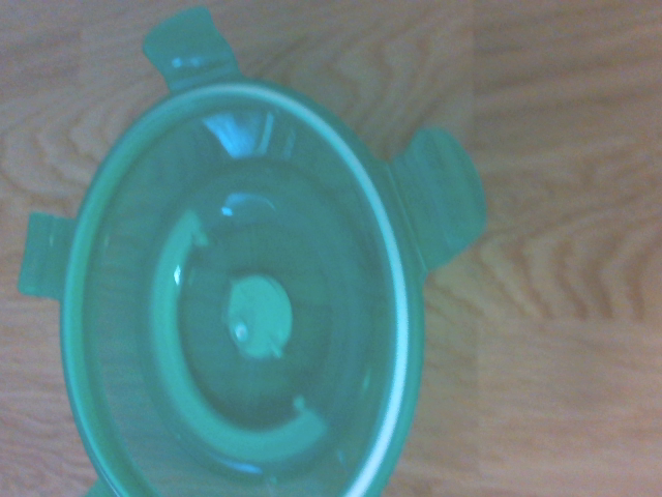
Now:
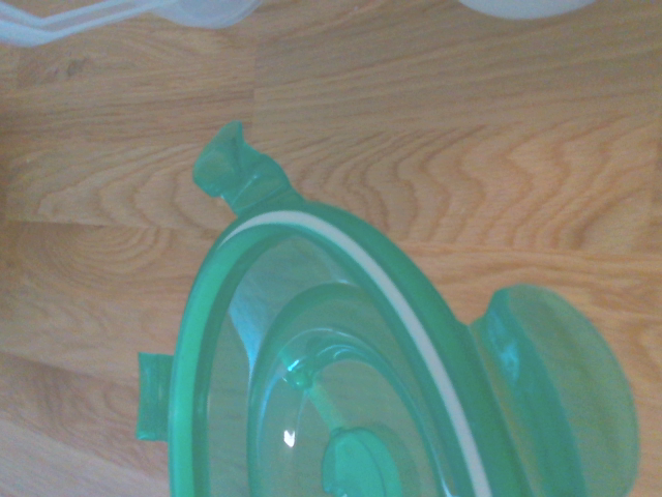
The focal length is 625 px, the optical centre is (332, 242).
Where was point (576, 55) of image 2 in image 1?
out of view
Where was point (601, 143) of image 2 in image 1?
[420, 39]
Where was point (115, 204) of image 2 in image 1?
out of view
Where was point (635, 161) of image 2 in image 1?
[454, 51]
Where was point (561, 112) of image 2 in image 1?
[379, 12]
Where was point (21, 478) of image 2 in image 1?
out of view
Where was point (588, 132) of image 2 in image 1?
[406, 29]
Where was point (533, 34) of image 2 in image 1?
out of view
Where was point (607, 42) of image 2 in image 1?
out of view
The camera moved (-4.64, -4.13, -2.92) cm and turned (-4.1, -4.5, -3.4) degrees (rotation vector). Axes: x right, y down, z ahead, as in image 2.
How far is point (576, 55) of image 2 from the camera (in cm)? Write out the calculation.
In image 1: out of view, so can't triangulate
Estimated depth ≈ 22.6 cm
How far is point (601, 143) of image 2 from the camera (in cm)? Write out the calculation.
In image 1: (420, 39)
Lens distortion: small
With the camera's turn undone = (420, 39) rotated by (4.1, 4.5, 3.4) degrees = (488, -8)
Parallax in y = -8 - 143 = -151 px
Pixels from centre = -8 - 242 = -250 px
Depth = (focal length × move down - pixels from centre × move ahead) / parallax = (625 × (-4.13) - (-250) × (-2.92)) / (-151) = (-2581.25 - 730) / (-151) = -3311.25 / (-151) = 21.9 cm
